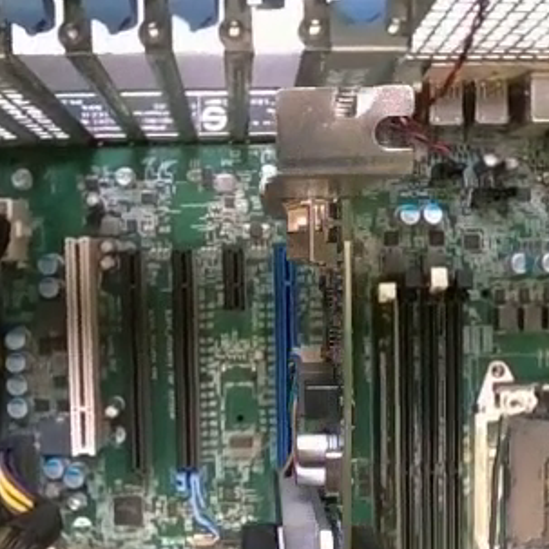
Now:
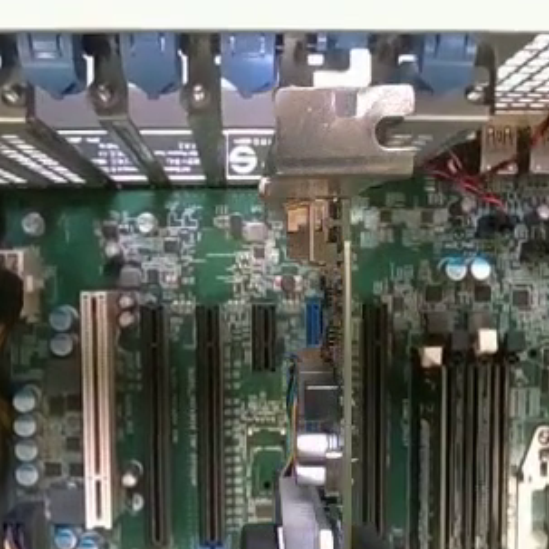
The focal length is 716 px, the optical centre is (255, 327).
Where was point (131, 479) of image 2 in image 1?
[113, 411]
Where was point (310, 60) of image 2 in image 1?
[250, 0]
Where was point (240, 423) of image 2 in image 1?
[213, 360]
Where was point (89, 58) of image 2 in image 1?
[59, 1]
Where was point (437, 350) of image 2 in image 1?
[391, 286]
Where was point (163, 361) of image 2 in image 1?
[141, 302]
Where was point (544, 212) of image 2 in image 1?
[490, 160]
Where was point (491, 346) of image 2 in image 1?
[443, 283]
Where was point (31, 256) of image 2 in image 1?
[20, 206]
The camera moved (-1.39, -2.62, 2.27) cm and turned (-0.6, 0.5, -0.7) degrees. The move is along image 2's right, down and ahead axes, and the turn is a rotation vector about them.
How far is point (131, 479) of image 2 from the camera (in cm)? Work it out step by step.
Match in image 1: (113, 411)
Lens distortion: small
With the camera's turn undone = (113, 411) rotated by (0.6, -0.5, 0.7) degrees = (106, 402)
Disparity in y = 402 - 479 = -77 px
Pixels from centre = 402 - 327 = 75 px
Depth = (focal length * move down - pixels from centre * move ahead) / disparity = (716 * (-2.62) - 75 * 2.27) / (-77) = (-1875.92 - 170.25) / (-77) = -2046.17 / (-77) = 26.6 cm
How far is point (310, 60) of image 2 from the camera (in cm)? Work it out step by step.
Match in image 1: (250, 0)
Lens distortion: small
With the camera's turn undone = (250, 0) rotated by (0.6, -0.5, 0.7) degrees = (248, -9)
Disparity in y = -9 - 60 = -69 px
Pixels from centre = -9 - 327 = -336 px
Depth = (focal length * move down - pixels from centre * move ahead) / disparity = (716 * (-2.62) - (-336) * 2.27) / (-69) = (-1875.92 - (-762.72)) / (-69) = -1113.2 / (-69) = 16.1 cm
